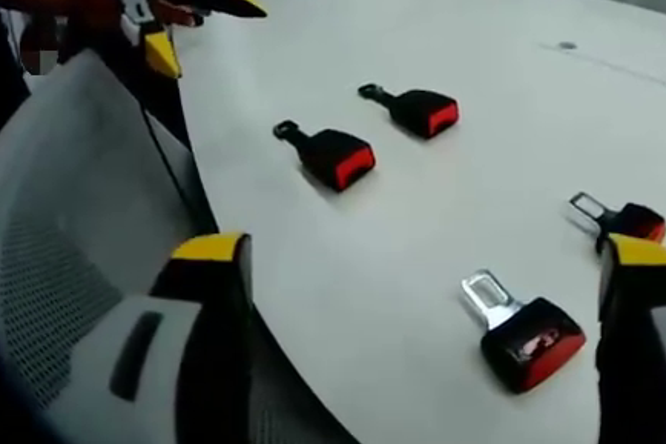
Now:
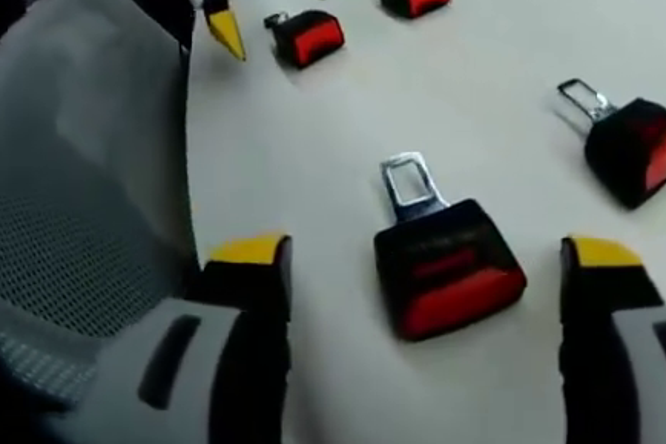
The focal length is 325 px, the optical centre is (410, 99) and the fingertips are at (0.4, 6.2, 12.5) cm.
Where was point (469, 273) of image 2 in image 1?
[555, 343]
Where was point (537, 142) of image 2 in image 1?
[562, 246]
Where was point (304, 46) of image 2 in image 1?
[343, 174]
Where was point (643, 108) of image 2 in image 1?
[634, 210]
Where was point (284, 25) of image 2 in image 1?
[309, 144]
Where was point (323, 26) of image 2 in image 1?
[357, 154]
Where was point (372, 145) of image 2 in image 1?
[436, 264]
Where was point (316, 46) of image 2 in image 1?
[353, 172]
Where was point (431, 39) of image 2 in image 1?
[449, 159]
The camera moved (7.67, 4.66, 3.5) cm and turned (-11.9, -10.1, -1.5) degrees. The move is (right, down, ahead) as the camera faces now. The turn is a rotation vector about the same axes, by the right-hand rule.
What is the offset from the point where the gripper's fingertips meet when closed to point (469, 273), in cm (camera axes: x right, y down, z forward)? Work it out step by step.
Same point in image 1: (555, 343)
Lens distortion: too large to triangulate
Estimated depth ≈ 9.9 cm
Right of the camera ≈ 2.0 cm
Down from the camera ≈ 6.0 cm
From the fingertips = (right, down, depth) − fingertips = (2.0, 6.0, 9.9) − (0.4, 6.2, 12.5) = (1.6, -0.2, -2.6) cm
Would the fingertips close on that exact spot? maybe
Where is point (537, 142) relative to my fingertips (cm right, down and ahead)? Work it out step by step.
Same point in image 1: (562, 246)
Lens distortion: too large to triangulate
Estimated depth ≈ 17.1 cm
Right of the camera ≈ 7.1 cm
Down from the camera ≈ 2.4 cm
From the fingertips = (right, down, depth) − fingertips = (7.1, 2.4, 17.1) − (0.4, 6.2, 12.5) = (6.7, -3.8, 4.6) cm
Would the fingertips close on that exact spot? no
